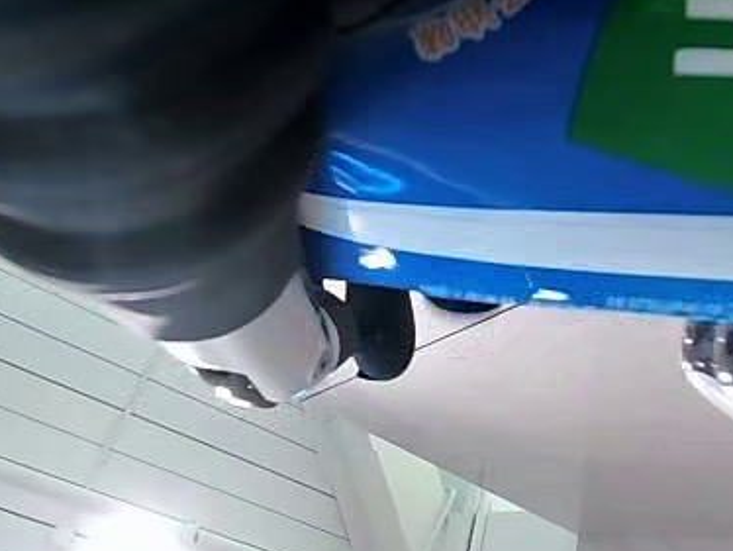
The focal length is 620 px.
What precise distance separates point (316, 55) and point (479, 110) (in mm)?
23

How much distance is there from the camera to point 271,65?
0.239ft

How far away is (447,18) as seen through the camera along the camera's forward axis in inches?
3.45

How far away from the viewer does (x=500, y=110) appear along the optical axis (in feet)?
0.281

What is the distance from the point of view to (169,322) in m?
0.090

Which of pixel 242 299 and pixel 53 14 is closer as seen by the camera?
pixel 53 14

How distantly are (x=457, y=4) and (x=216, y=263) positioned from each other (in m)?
0.048

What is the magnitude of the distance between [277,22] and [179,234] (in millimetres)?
27

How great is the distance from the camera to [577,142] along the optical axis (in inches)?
3.27

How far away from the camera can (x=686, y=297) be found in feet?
0.282

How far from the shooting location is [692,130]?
9.1 cm

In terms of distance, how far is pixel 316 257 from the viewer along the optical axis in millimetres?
101

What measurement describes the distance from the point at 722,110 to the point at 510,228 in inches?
1.46

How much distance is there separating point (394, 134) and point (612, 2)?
0.033 meters

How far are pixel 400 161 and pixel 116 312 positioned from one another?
0.046m

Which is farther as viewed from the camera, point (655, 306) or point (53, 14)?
point (655, 306)

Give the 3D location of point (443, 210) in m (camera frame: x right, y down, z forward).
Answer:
(0.011, -0.009, 0.090)

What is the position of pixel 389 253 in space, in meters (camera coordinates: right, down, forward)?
(0.003, -0.003, 0.095)

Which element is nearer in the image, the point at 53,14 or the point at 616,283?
the point at 53,14

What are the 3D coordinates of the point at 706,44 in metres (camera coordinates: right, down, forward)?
(0.048, -0.032, 0.087)

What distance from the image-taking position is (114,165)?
0.219 feet
